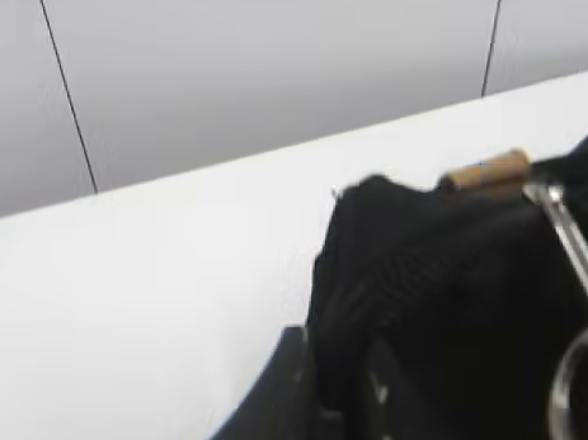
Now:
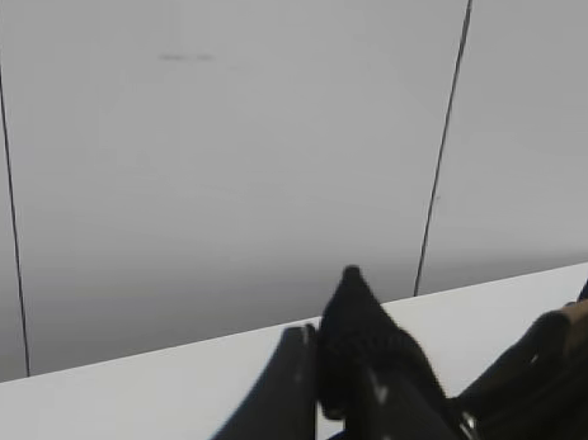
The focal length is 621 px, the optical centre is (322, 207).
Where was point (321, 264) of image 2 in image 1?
[380, 69]
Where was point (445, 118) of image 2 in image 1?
out of view
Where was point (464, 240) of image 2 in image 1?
[538, 33]
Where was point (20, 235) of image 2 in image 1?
[62, 50]
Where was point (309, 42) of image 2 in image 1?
out of view
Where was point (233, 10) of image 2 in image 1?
out of view
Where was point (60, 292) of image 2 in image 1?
[113, 110]
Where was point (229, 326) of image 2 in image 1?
[287, 140]
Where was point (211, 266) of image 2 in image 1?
[263, 77]
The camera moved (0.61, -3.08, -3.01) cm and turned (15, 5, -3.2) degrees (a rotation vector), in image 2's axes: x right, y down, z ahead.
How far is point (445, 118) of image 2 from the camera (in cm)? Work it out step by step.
Match in image 1: out of view, so can't triangulate
Depth: about 65.9 cm
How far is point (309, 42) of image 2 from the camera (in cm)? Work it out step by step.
Match in image 1: out of view, so can't triangulate
Depth: about 57.3 cm
